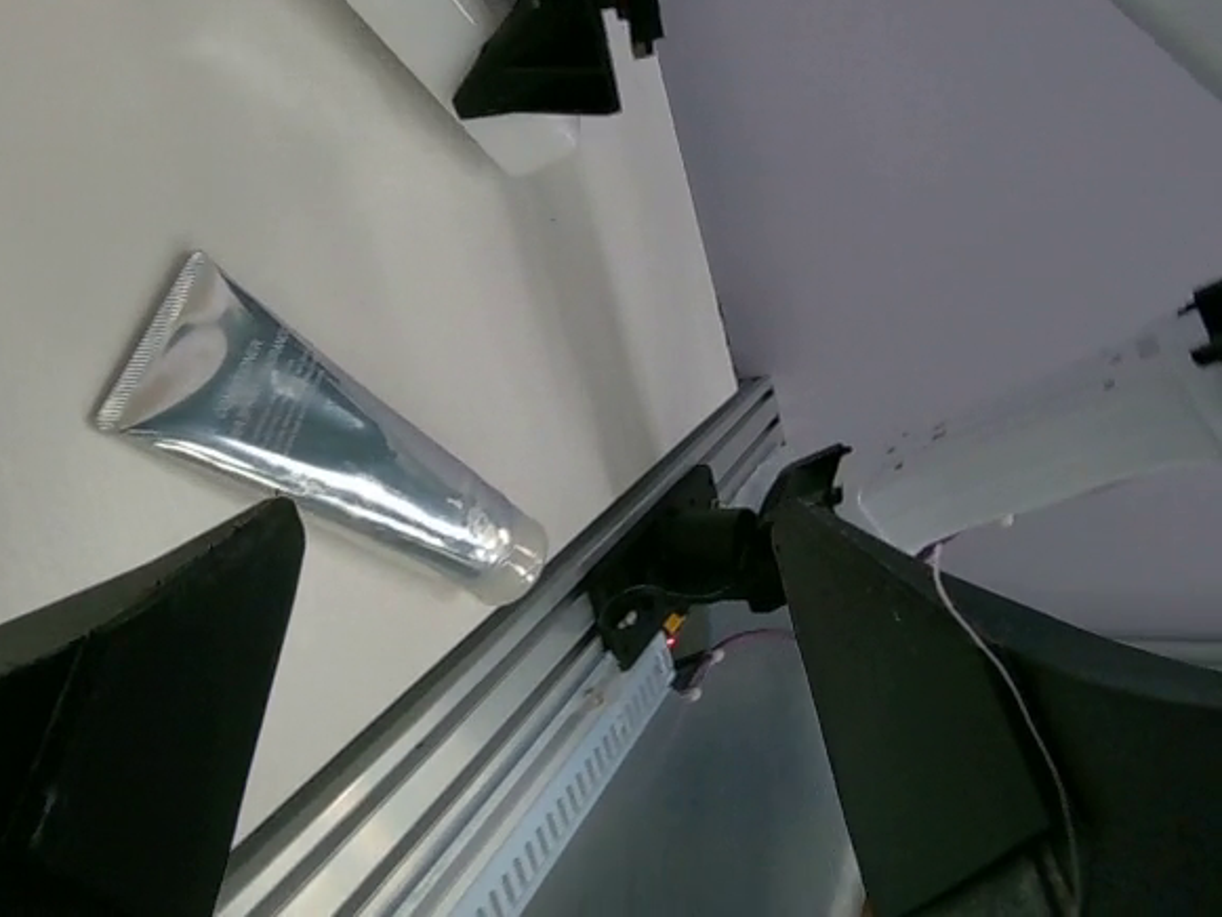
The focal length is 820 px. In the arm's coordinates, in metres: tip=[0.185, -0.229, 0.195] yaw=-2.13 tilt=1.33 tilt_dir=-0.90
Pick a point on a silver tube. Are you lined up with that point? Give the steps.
Silver tube: pixel (308, 436)
Where the gripper would land if lowered vertically: (54, 575)
Offset right in the image: about 0.075 m
Offset up in the image: about 0.060 m
Image right, in the arm's axes = (cos(yaw), sin(yaw)) = (cos(-2.13), sin(-2.13)) = (-0.531, -0.848)
Image up, in the arm's axes = (-sin(yaw), cos(yaw)) = (0.848, -0.531)
Move = offset right * image right + offset up * image up = 0.075 * (-0.531, -0.848) + 0.060 * (0.848, -0.531) = (0.011, -0.095) m
Goal = tip + move = (0.185, -0.229) + (0.011, -0.095) = (0.196, -0.324) m
Length of the move = sqrt(0.011^2 + (-0.095)^2) = 0.096 m
Lined up (within 0.02 m)? 0.096 >= 0.02, so no
